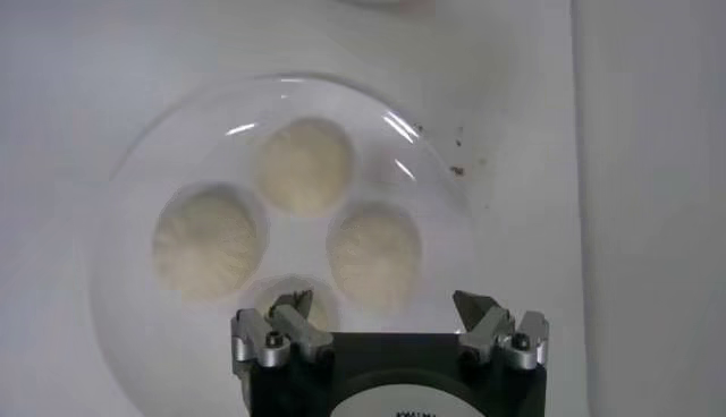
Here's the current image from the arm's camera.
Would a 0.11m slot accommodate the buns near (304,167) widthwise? yes
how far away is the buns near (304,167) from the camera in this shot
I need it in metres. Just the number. 0.333
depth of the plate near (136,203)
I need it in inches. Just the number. 11.4
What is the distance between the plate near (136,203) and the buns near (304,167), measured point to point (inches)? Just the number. 5.4
